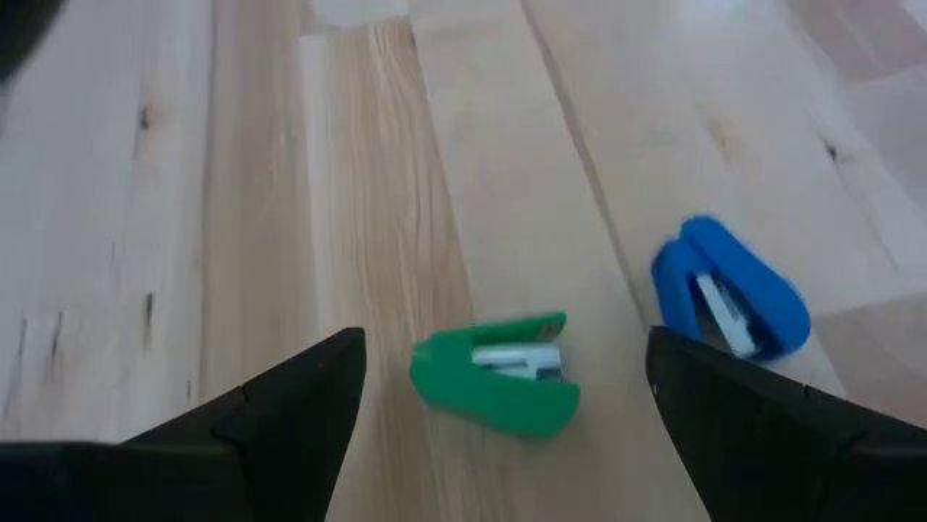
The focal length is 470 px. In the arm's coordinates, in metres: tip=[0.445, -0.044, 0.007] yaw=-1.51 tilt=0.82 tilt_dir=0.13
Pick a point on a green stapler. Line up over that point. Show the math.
Green stapler: pixel (496, 374)
Going straight down, the gripper lands at: (510, 350)
Error right in the image: about -0.004 m
Error up in the image: about -0.007 m
Image right, in the arm's axes = (cos(yaw), sin(yaw)) = (cos(-1.51), sin(-1.51)) = (0.061, -0.998)
Image up, in the arm's axes = (-sin(yaw), cos(yaw)) = (0.998, 0.061)
Move = error right * image right + error up * image up = -0.004 * (0.061, -0.998) + (-0.007) * (0.998, 0.061) = (-0.007, 0.004) m
Goal = tip + move = (0.445, -0.044) + (-0.007, 0.004) = (0.438, -0.040) m
Distance to move = sqrt((-0.007)^2 + 0.004^2) = 0.008 m
Lined up already (within 0.02 m)? 0.008 < 0.02, so yes
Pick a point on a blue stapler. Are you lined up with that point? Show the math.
Blue stapler: pixel (729, 290)
Going straight down, the gripper lands at: (510, 350)
Error right in the image: about 0.054 m
Error up in the image: about 0.013 m
Image right, in the arm's axes = (cos(yaw), sin(yaw)) = (cos(-1.51), sin(-1.51)) = (0.061, -0.998)
Image up, in the arm's axes = (-sin(yaw), cos(yaw)) = (0.998, 0.061)
Move = error right * image right + error up * image up = 0.054 * (0.061, -0.998) + 0.013 * (0.998, 0.061) = (0.016, -0.053) m
Goal = tip + move = (0.445, -0.044) + (0.016, -0.053) = (0.461, -0.097) m
Distance to move = sqrt(0.016^2 + (-0.053)^2) = 0.055 m
Lined up (within 0.02 m)? 0.055 >= 0.02, so no
